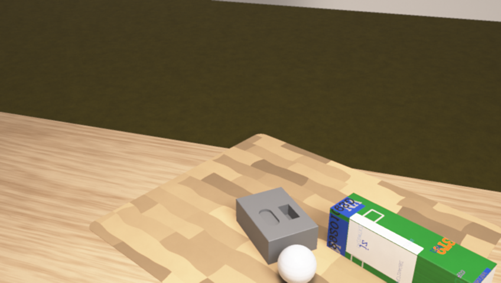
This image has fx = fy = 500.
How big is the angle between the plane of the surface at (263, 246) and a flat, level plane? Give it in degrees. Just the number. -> 90
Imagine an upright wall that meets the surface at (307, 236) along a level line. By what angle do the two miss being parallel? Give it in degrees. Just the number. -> 0
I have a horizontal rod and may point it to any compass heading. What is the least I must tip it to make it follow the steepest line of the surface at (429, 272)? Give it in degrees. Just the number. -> 90
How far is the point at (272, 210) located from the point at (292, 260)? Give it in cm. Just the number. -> 9
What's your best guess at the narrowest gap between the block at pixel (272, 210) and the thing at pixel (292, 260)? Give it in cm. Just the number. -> 1
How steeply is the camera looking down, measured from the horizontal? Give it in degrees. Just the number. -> 28
